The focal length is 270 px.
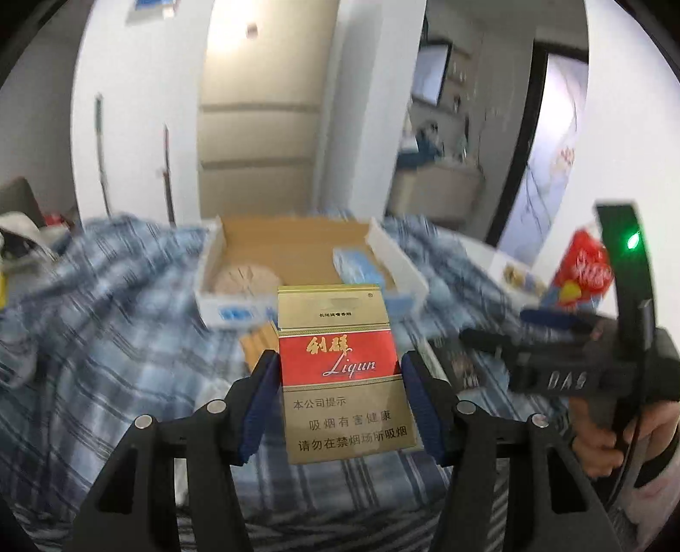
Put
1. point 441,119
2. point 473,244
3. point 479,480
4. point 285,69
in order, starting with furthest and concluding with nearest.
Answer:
point 441,119, point 285,69, point 473,244, point 479,480

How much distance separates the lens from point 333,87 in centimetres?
136.6

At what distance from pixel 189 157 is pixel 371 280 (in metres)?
1.496

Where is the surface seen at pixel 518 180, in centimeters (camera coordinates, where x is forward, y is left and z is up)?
(157.1, -134.4, 73.6)

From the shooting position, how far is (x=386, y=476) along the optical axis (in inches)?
5.64

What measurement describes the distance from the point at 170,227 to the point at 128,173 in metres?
1.324

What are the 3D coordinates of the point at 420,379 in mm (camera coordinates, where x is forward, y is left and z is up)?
(91, -30, -39)

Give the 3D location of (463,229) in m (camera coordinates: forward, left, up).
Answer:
(2.136, -1.085, 0.416)

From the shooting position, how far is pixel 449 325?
11.67 inches

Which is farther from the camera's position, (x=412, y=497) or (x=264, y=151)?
(x=264, y=151)

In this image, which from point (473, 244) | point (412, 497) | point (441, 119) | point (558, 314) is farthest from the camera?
point (441, 119)

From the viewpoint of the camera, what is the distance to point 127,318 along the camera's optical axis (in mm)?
213

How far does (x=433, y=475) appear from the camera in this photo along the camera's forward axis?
14.3 centimetres

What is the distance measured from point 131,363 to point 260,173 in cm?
103.0

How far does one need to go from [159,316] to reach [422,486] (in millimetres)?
292

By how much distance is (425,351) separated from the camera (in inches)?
8.68

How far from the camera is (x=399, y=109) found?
118.4 centimetres

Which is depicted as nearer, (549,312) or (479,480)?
(479,480)

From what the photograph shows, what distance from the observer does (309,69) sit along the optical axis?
0.853 metres

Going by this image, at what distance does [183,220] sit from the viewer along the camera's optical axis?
1454mm

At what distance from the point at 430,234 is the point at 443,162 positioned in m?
1.301

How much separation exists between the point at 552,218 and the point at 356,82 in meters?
1.564

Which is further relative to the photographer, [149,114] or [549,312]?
[149,114]
